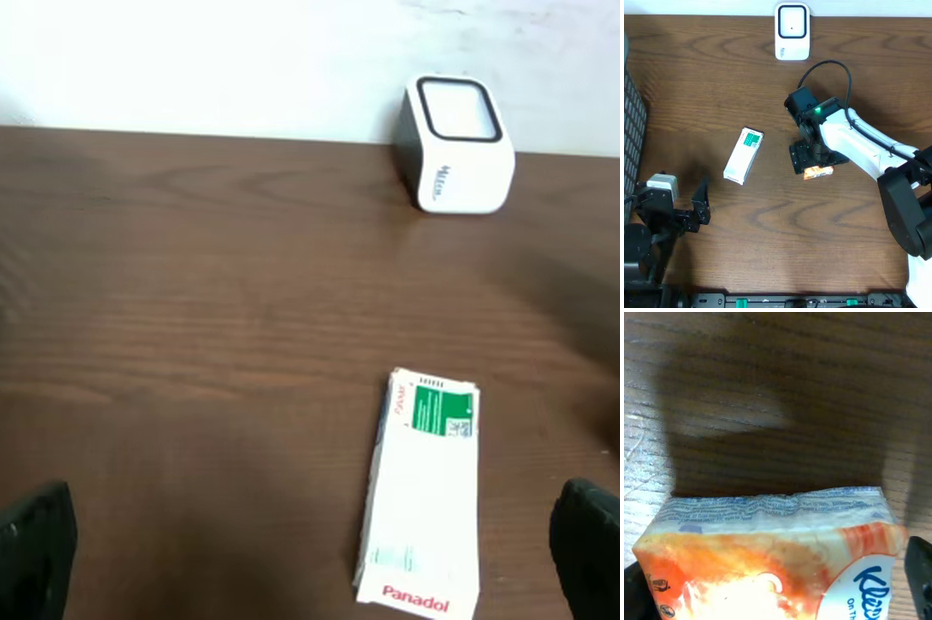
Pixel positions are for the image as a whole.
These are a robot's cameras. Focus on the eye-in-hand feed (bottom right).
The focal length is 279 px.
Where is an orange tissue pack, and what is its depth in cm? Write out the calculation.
Location: (769, 526)
Edge pixels: (633, 553), (897, 553)
Apparent size = 897 - 633 = 264 px
Physical size ≈ 6.8 cm
Depth = focal length * physical size / apparent size = 279 * 6.8 / 264 = 7.2 cm
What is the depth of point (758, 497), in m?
0.094
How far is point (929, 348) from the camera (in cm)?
7.8
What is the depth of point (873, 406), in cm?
8.4
